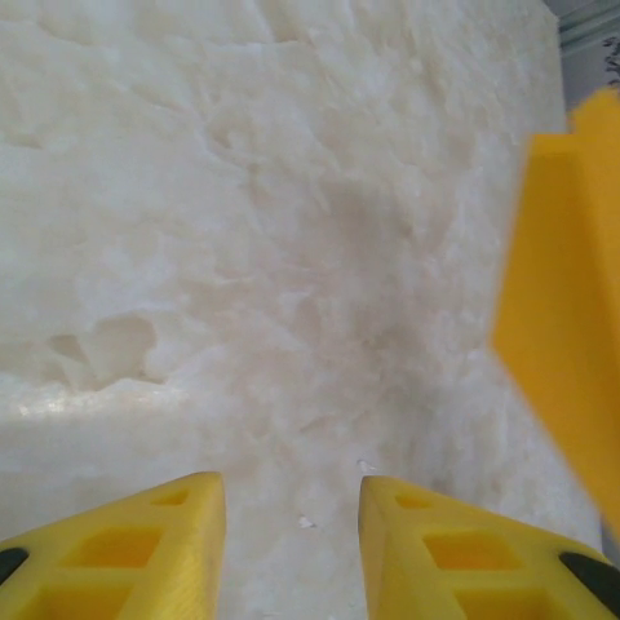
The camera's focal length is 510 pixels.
Input: Side of the paper plane near (607,336) with respect to the end effector: left or right?
Output: Right!
Input: How deep is the paper plane near (607,336) relative to the fingertips, in the gripper's pointing direction? No need to be exact.
Output: 12 centimeters more.
